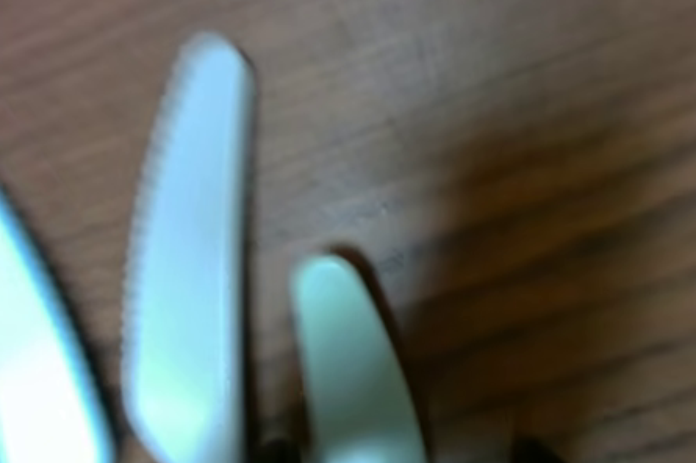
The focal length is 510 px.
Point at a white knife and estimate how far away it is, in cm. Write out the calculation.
Location: (182, 391)
Edge pixels: (127, 268), (241, 271)
Size in the image = √((241 - 127)² + (271 - 268)²) = 114 px
Actual size ≈ 2.3 cm
Distance from the camera = focal length × actual size / size in the image = 510 × 2.3 / 114 = 10.3 cm
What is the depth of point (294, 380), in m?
0.10
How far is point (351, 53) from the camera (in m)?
0.09
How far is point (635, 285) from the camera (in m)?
0.09
